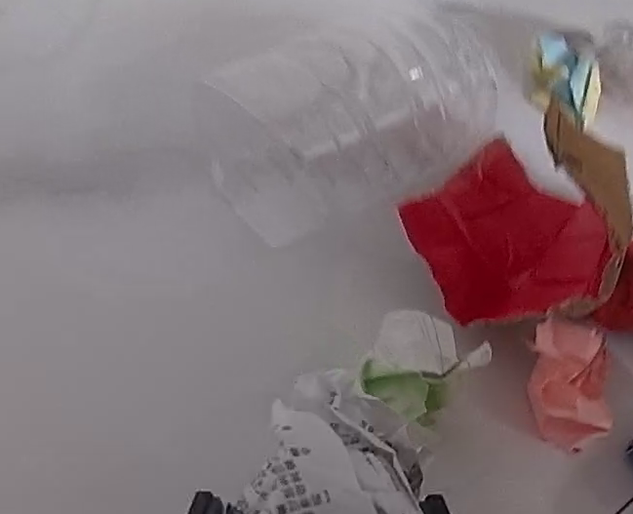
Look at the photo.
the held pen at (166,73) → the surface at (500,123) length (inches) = held pen not visible
line length the surface at (230,426) to the surface at (303,28) (inches) = 9.0
the pink wad observed depth (inches) = 6.9
distance from camera to the surface at (151,304) (inches) = 8.0
lens-to-red paper at (508,251) distance (inches) = 7.3
